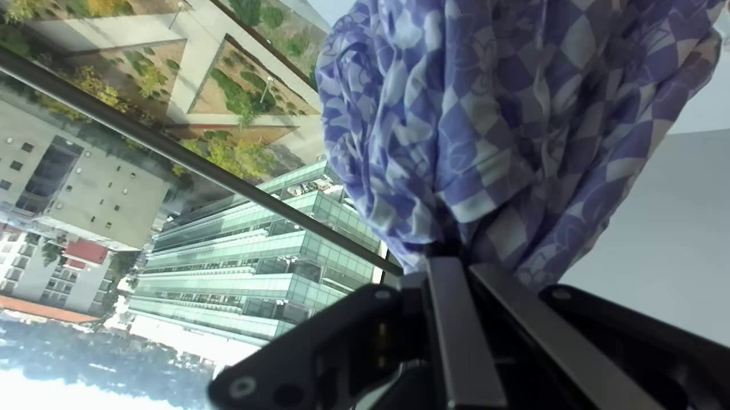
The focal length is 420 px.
### Is it the surface at (689,373) or the purple-and-white checked cloth at (484,124) that's farther from the camera?
the purple-and-white checked cloth at (484,124)

### Work out how far the surface at (506,53) is from the camera's viewpoint.
roughly 14.0 cm

### the depth at the surface at (626,326)?
roughly 10.6 cm

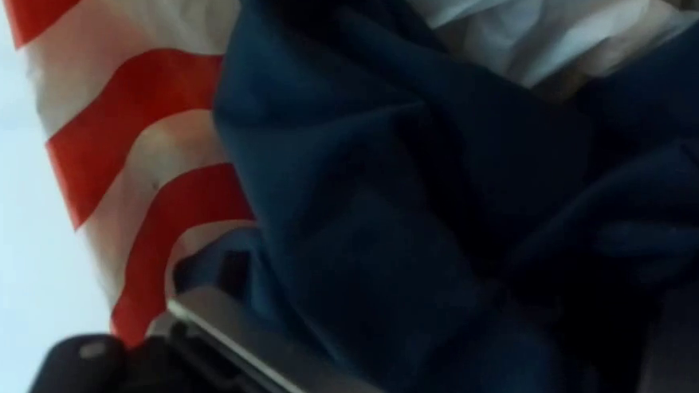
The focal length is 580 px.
### Is it the surface at (249,365) or the crumpled navy fabric clothing at (359,163) that's farther from the camera?
the crumpled navy fabric clothing at (359,163)

### Work out how far the surface at (21,139) is from the camera's viewpoint.
roughly 24.4 cm

### the depth at the surface at (314,300)?
roughly 13.2 cm

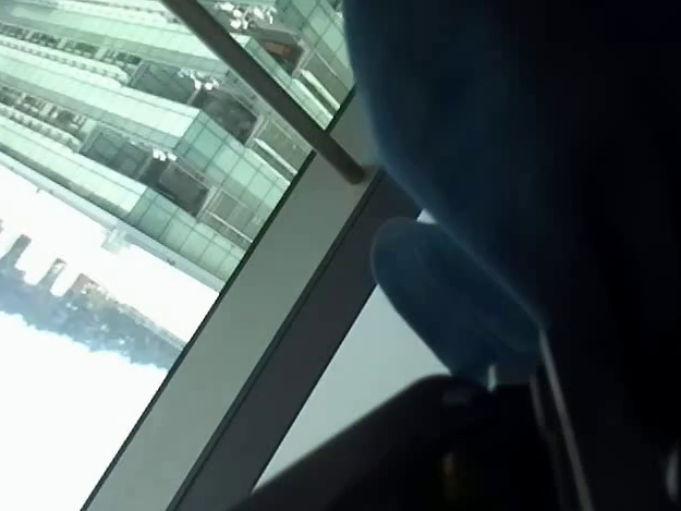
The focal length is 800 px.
### Work out how far the surface at (568,390) is from the camera's viewpoint.
roughly 11.3 cm

### the depth at the surface at (570,457)?
roughly 9.5 cm

